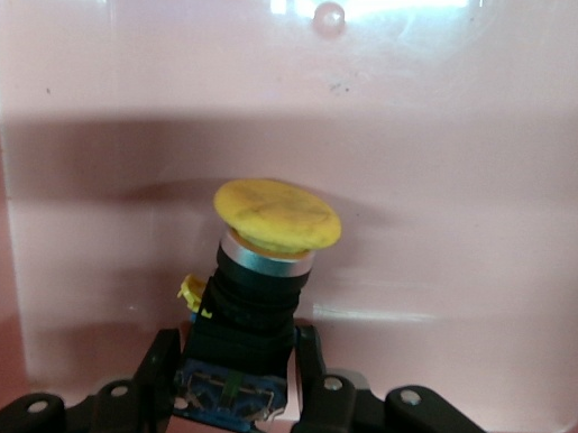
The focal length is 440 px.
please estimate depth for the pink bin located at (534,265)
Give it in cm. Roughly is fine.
Somewhere near 16 centimetres.
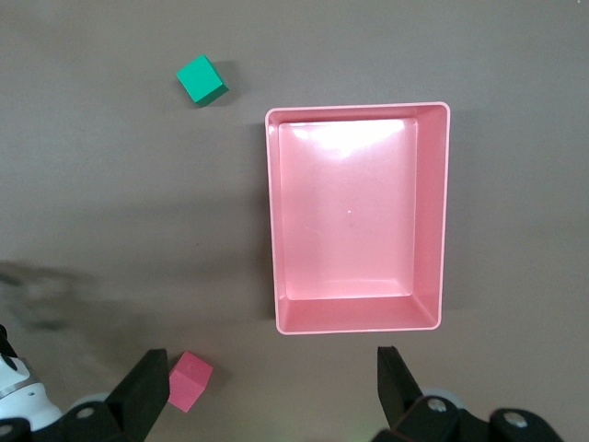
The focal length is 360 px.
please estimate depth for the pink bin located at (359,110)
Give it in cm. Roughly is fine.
Somewhere near 47 centimetres.
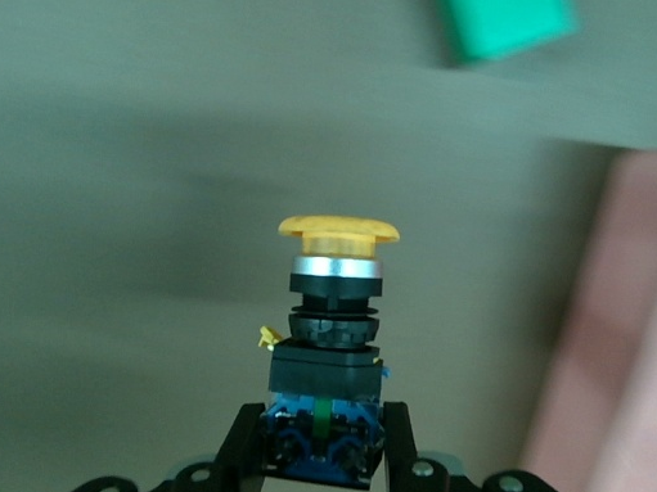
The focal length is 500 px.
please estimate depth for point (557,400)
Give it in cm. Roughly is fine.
Somewhere near 33 centimetres.
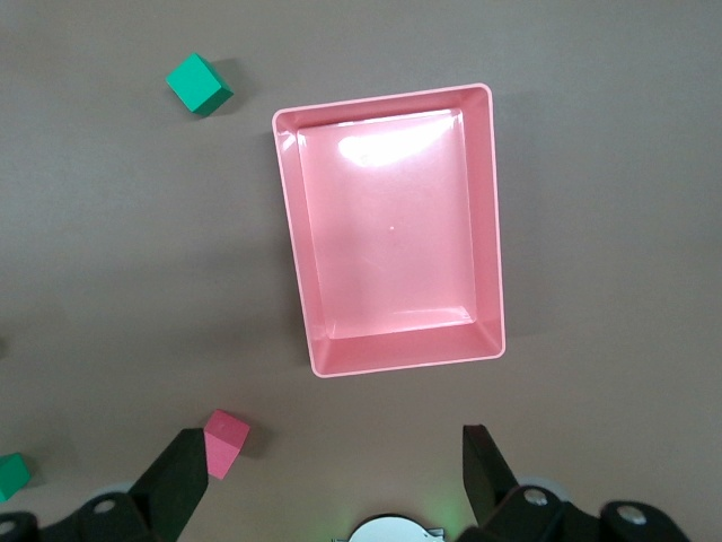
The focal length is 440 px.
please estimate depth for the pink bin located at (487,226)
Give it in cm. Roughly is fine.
Somewhere near 53 centimetres.
